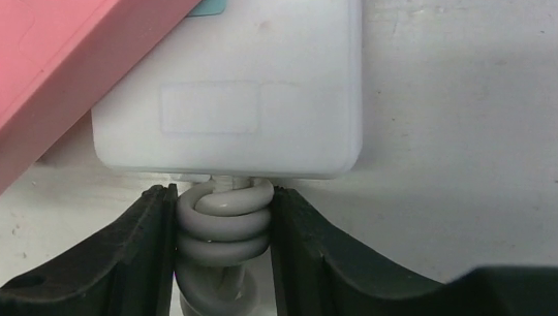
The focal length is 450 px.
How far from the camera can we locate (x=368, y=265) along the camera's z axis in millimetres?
84

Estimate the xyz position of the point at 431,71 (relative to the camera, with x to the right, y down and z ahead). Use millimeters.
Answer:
(45, -26, 137)

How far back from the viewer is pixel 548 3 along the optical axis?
0.418ft

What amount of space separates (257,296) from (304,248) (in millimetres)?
63

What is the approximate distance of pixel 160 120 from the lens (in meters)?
0.126

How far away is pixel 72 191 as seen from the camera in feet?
0.567

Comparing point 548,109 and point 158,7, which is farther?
point 548,109

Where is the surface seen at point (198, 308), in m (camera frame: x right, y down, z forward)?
(-0.025, 0.046, 0.137)

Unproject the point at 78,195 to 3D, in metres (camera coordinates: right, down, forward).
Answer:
(-0.081, 0.015, 0.173)

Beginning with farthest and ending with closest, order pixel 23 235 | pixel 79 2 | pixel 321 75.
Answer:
1. pixel 23 235
2. pixel 321 75
3. pixel 79 2

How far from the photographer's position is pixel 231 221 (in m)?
0.128

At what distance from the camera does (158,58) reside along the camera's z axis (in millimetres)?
122

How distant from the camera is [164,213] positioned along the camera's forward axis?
12.0 centimetres

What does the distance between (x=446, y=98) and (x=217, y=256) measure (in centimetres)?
8.2

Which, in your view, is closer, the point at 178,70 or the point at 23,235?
the point at 178,70

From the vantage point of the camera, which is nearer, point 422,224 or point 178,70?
point 178,70

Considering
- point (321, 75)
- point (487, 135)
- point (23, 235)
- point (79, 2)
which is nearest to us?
point (79, 2)

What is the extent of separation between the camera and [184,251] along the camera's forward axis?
13.0 cm

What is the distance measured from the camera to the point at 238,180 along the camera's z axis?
134mm

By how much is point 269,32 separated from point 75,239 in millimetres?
122

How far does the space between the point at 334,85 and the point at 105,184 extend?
102mm

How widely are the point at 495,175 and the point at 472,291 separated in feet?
0.375

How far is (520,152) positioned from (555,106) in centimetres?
1.5
